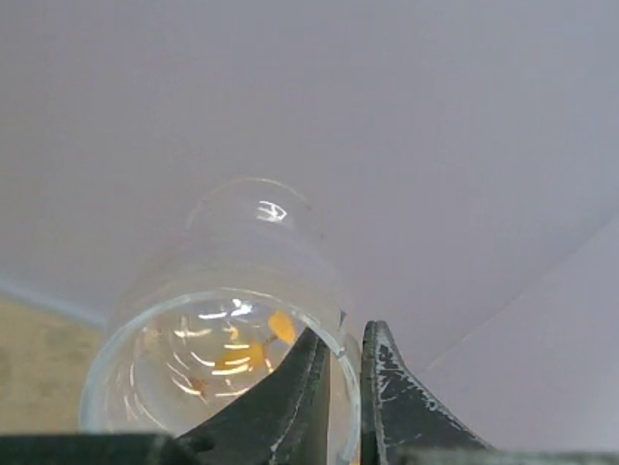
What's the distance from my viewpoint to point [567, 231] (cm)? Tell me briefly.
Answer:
The depth at point [567, 231] is 98.2 cm.
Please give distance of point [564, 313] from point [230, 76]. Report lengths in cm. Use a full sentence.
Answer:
In the real scene, point [564, 313] and point [230, 76] are separated by 69.9 cm, point to point.
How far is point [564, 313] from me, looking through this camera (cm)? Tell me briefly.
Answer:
Point [564, 313] appears at a camera distance of 98.0 cm.
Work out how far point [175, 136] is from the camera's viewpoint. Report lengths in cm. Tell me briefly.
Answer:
The camera sees point [175, 136] at a depth of 73.4 cm.
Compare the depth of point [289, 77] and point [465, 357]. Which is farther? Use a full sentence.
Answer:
In this photo, of point [289, 77] and point [465, 357], the more distant one is point [465, 357].
